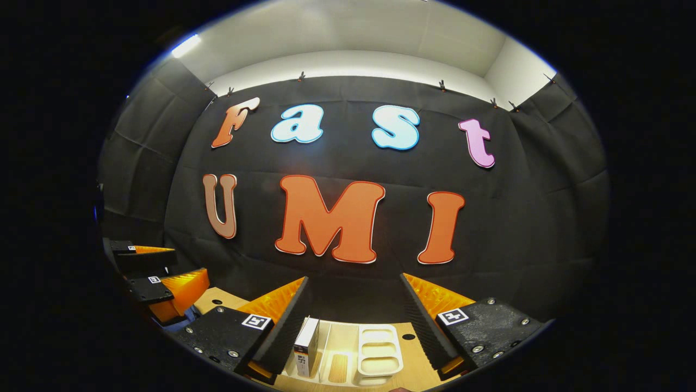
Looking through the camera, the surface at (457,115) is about 24.7 inches away.
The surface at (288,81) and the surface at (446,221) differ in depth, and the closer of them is the surface at (446,221).
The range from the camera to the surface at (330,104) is 25.9 inches.
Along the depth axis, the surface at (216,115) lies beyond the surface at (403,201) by 4.5 inches.
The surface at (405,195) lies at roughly 22.6 inches from the camera.
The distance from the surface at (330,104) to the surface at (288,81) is 14.0 inches.
